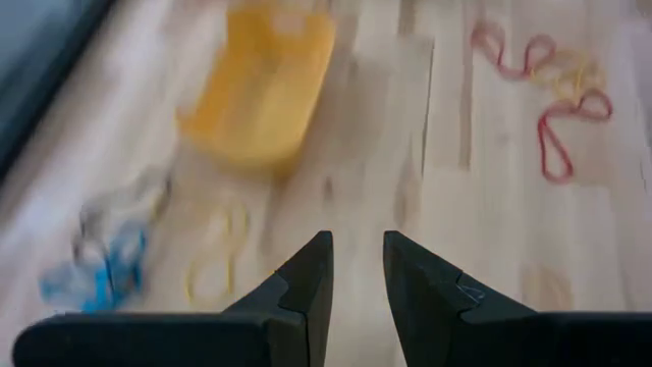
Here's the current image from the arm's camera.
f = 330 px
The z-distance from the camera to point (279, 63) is 34.2 cm.
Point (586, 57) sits 36.7 cm from the camera.
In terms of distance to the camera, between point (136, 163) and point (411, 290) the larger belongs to point (136, 163).
